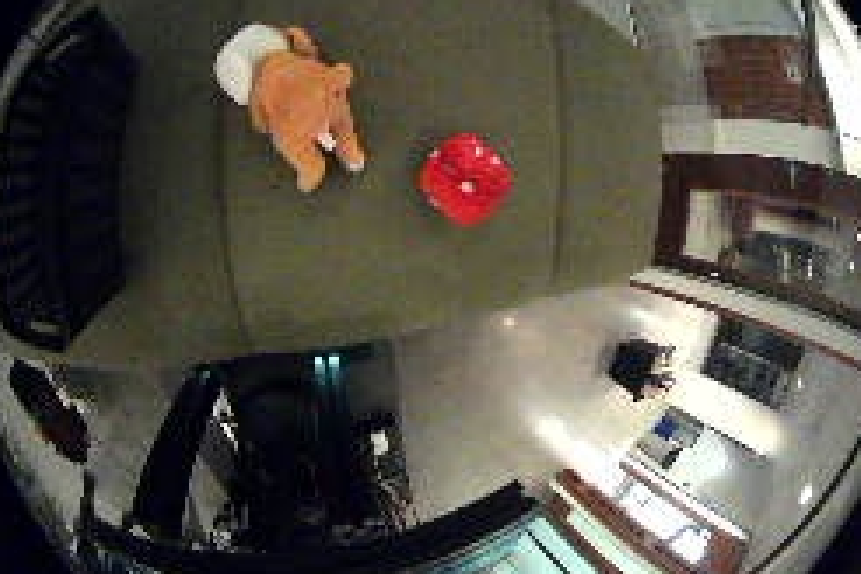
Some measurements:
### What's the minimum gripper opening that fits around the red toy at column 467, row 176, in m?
0.108

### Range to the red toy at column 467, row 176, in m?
0.324

